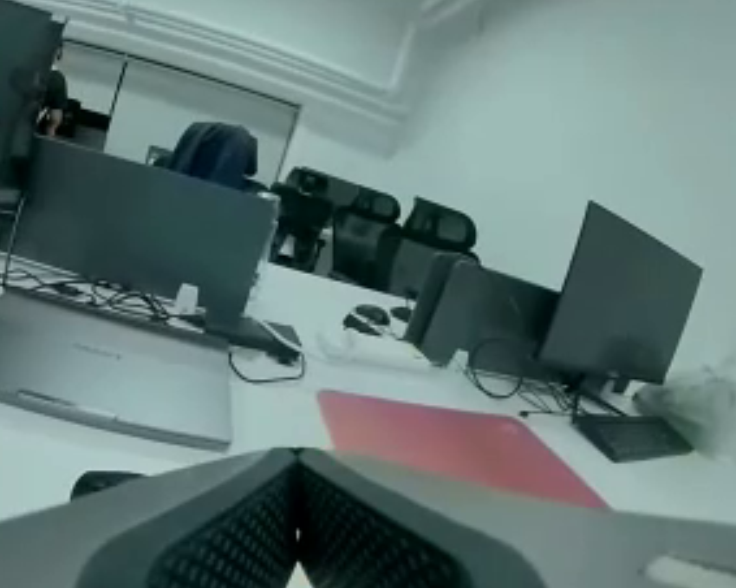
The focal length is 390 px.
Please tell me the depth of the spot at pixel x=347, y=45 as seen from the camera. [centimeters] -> 297.1 cm
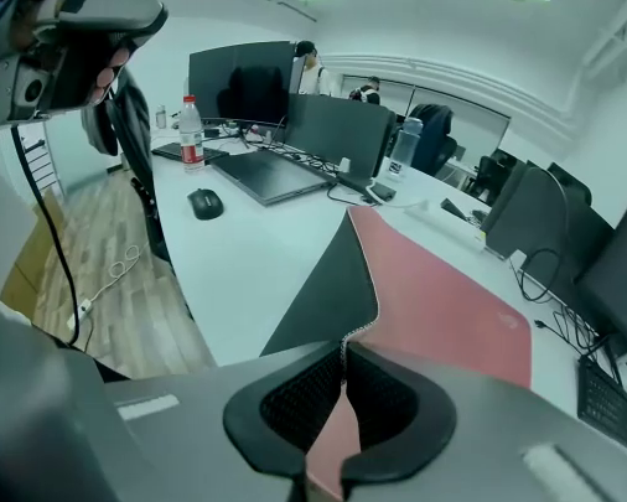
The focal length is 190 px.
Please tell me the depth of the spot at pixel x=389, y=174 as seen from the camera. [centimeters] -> 65.9 cm
